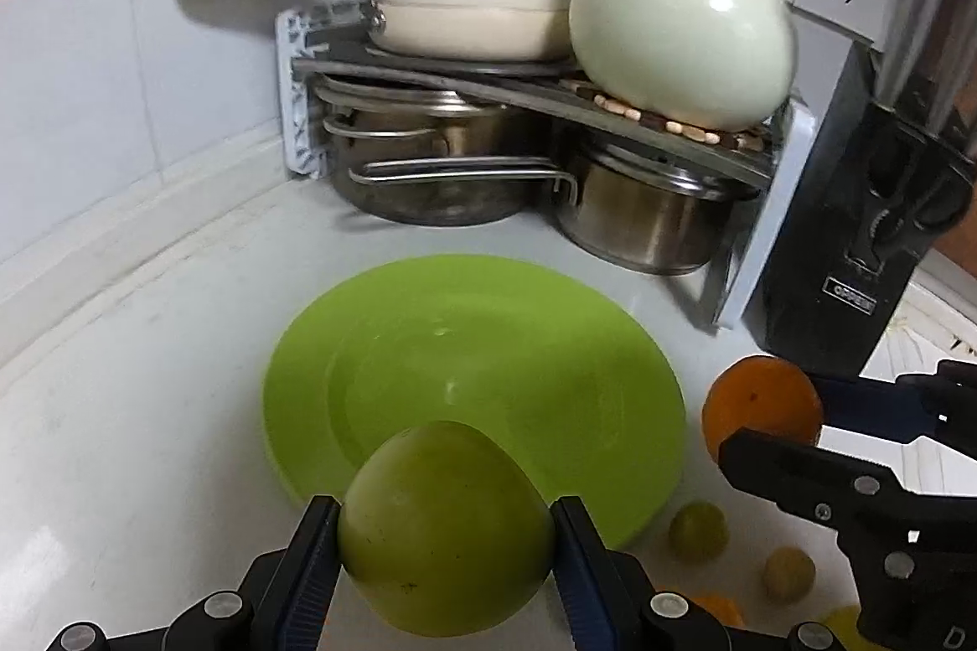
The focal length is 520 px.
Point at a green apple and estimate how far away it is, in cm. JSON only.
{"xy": [443, 527], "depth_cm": 9.6}
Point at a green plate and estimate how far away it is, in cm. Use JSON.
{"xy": [514, 349], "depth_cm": 30.3}
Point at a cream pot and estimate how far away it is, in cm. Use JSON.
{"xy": [681, 21], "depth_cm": 21.1}
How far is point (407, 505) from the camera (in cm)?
9.8
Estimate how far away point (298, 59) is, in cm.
35.8
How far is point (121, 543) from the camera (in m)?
0.203
